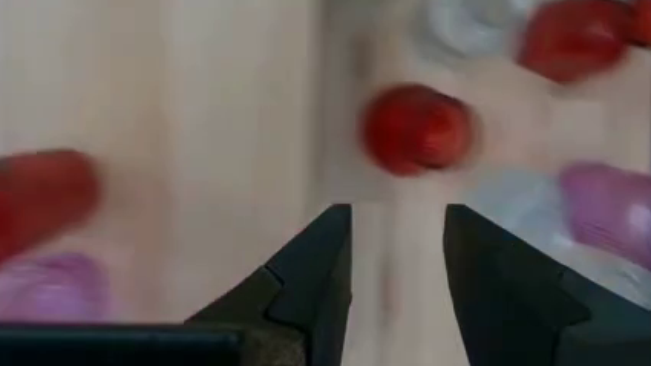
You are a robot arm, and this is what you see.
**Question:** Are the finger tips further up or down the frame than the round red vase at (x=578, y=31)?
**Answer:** down

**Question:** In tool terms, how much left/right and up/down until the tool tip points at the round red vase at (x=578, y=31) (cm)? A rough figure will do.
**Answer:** right by 13cm and up by 1cm

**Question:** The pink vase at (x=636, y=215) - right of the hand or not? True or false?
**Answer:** true

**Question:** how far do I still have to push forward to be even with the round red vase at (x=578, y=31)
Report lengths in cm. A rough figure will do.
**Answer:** 23cm

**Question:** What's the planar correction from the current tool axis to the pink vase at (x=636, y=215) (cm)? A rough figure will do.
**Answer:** right by 16cm and down by 10cm

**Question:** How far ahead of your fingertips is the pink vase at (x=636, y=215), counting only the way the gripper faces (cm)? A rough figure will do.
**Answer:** 18cm

